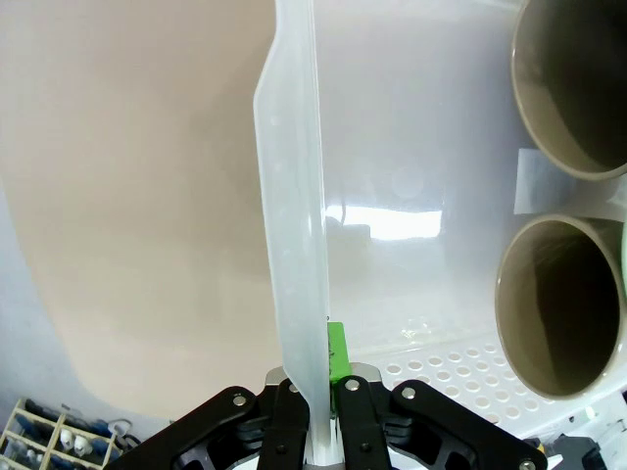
**Question:** the spot at [537, 67] further than 62mm from cam
Write 1 for yes and 0 for no.
**Answer:** 1

**Question:** I need to know which of the spot at [197, 84] and the spot at [207, 423] is farther from the camera.
**Answer:** The spot at [197, 84].

**Question:** What is the depth value of the spot at [567, 344]?
**Answer:** 159mm.

**Question:** Guess how far the spot at [278, 455] is from the lens.
**Answer:** 73mm.

**Question:** Could you work out the distance between the spot at [68, 135] and the spot at [278, 455]?
**Answer:** 212mm.

